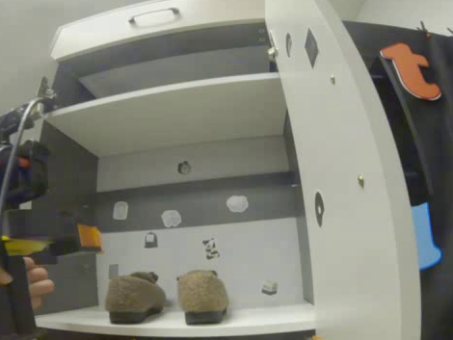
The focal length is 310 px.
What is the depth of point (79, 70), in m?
0.622
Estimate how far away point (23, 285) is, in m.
0.253
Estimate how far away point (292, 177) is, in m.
0.698
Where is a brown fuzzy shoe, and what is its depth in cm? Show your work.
Position in the image: (202, 290)
Opposite edges: (178, 299), (226, 295)
Apparent size = √((226 − 178)² + (299 − 295)²) = 48 px
Real size ≈ 7.2 cm
Distance = focal length × real size / apparent size = 310 × 7.2 / 48 = 46.5 cm
